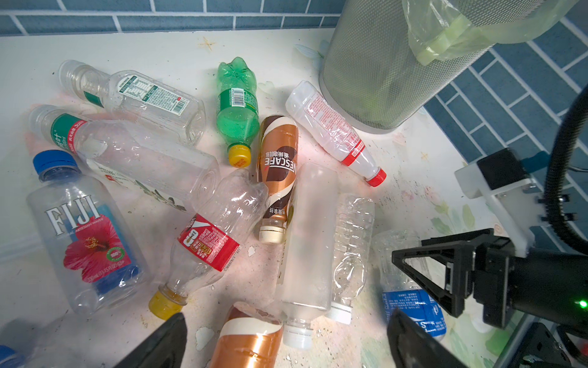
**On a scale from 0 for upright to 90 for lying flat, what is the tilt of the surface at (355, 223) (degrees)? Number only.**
80

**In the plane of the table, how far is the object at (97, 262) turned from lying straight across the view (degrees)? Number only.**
53

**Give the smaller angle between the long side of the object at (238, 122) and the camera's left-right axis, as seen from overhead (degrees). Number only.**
82

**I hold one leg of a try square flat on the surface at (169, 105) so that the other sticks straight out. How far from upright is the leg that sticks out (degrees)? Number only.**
1

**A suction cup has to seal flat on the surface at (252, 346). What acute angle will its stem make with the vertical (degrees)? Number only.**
13

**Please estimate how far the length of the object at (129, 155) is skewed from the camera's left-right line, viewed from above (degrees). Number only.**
20

